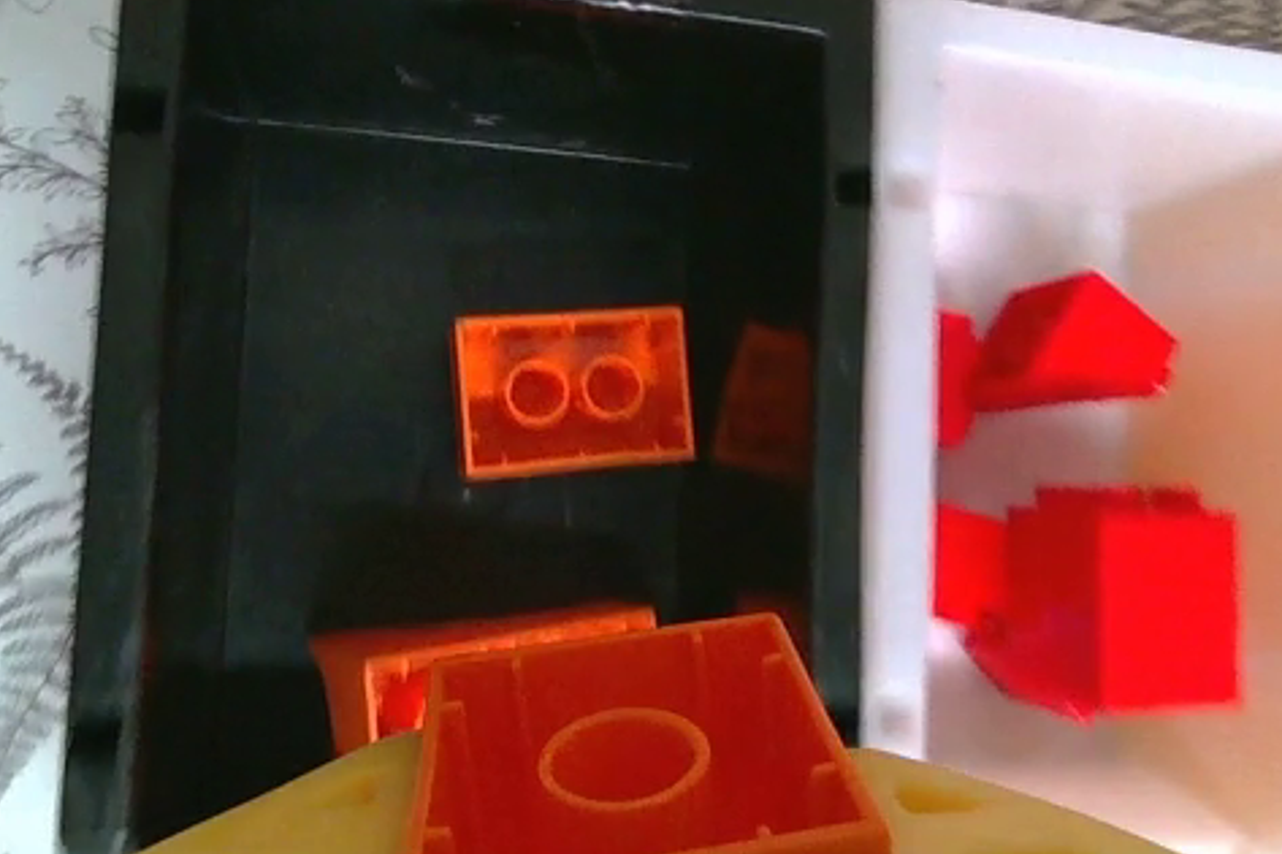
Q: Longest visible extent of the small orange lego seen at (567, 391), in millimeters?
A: About 47 millimetres
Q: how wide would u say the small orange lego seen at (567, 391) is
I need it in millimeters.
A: About 32 millimetres
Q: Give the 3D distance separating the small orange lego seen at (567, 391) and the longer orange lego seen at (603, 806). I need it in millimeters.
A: About 144 millimetres
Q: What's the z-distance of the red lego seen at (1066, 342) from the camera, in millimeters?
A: About 235 millimetres
